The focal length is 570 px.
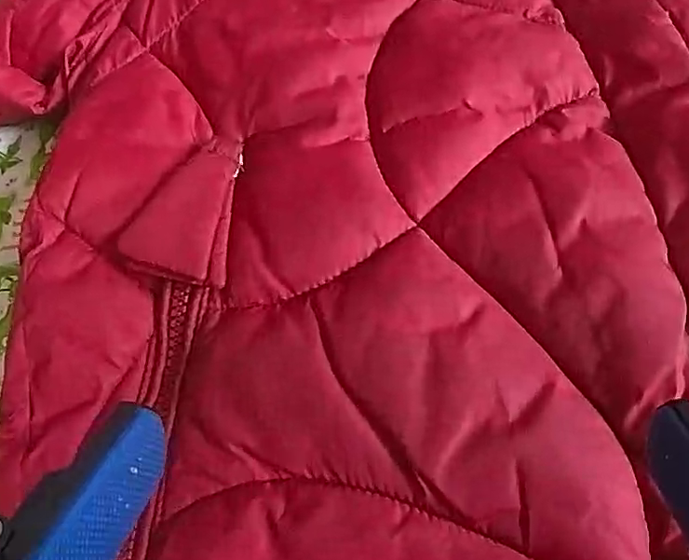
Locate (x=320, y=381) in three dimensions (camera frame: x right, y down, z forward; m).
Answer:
(-0.007, 0.029, 0.164)

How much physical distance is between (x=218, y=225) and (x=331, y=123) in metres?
0.053

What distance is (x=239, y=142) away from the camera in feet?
0.668

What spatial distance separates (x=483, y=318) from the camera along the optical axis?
6.37 inches

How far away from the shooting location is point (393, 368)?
6.35 inches

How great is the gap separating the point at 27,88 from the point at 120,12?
63 mm

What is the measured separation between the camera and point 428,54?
200mm

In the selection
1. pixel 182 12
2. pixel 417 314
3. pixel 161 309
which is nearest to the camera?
pixel 417 314

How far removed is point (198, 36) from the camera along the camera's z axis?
0.226m

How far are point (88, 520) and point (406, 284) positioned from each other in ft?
0.373

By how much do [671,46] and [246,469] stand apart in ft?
0.693

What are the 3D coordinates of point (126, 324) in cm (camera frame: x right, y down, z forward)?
(-7.4, 1.6, 18.5)

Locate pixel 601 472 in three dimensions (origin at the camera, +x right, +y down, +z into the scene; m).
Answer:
(0.069, 0.054, 0.140)

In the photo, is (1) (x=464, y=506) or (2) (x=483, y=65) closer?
(1) (x=464, y=506)

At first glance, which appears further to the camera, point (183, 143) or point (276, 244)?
point (183, 143)

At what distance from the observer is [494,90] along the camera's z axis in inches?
7.49

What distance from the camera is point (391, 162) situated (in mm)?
188

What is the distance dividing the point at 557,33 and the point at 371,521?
0.187 metres

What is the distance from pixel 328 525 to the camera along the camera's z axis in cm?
14.8

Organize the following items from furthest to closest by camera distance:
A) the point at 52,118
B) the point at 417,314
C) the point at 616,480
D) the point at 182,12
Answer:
the point at 52,118
the point at 182,12
the point at 417,314
the point at 616,480

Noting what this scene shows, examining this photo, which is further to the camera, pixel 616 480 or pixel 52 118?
pixel 52 118

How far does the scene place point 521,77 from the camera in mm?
191

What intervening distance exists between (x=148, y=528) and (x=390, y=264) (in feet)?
0.365
